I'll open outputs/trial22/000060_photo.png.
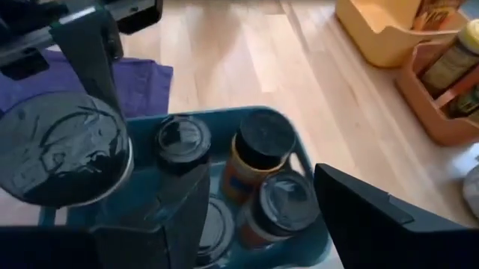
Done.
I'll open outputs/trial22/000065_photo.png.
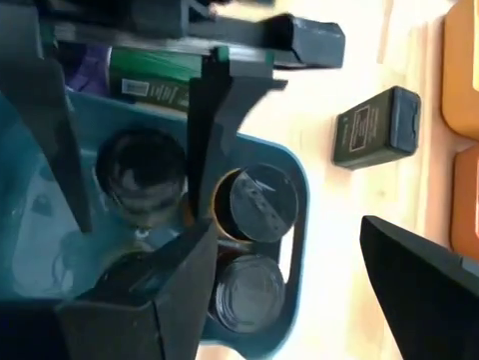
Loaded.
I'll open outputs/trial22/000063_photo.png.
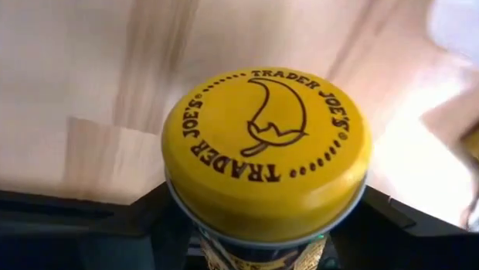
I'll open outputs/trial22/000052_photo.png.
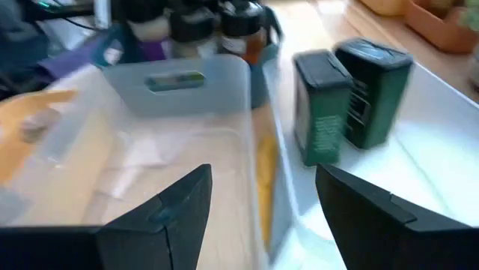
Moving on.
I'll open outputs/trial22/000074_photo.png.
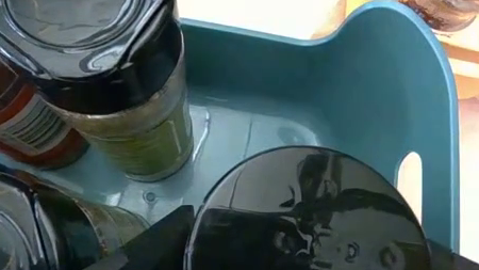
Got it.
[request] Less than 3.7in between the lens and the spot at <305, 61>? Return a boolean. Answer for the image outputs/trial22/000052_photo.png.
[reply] false
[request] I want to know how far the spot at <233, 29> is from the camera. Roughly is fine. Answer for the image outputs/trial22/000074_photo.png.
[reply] roughly 6in
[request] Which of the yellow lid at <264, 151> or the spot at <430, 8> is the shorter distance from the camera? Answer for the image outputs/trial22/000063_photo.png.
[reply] the yellow lid at <264, 151>
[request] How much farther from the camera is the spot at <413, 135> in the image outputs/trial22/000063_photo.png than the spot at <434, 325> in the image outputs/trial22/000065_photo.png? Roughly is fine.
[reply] 5in
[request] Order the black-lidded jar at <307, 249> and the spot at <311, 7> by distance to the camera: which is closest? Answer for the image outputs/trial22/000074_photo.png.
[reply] the black-lidded jar at <307, 249>
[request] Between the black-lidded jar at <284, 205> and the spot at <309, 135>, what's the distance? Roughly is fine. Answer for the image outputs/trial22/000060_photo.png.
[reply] roughly 7in
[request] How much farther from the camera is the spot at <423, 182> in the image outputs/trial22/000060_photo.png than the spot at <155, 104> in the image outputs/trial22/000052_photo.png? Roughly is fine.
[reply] 2in
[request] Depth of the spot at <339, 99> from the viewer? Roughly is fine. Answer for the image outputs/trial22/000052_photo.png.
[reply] roughly 7in
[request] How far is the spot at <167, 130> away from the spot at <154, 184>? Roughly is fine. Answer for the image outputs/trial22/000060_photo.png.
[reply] roughly 4in
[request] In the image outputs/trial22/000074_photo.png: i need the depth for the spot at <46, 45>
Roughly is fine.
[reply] roughly 3in
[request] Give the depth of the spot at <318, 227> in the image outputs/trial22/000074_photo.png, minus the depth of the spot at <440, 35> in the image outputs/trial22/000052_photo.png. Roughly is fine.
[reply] -11in
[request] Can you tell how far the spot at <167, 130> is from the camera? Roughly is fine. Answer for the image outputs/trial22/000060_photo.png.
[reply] roughly 7in
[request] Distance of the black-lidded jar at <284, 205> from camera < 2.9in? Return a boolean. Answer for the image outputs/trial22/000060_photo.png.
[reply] false
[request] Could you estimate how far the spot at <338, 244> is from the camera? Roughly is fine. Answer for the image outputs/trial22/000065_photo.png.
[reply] roughly 13in
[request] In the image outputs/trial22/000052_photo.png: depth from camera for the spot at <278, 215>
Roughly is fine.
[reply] roughly 7in
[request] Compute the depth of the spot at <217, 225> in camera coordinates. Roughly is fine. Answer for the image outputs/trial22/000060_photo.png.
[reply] roughly 6in
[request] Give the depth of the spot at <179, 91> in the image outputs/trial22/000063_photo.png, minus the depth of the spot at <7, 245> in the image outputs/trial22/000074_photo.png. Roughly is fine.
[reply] 3in
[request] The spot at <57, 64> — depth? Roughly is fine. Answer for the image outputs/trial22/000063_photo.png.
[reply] roughly 4in
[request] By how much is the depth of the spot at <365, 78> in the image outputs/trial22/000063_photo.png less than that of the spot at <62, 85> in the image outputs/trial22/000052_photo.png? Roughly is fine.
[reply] 8in
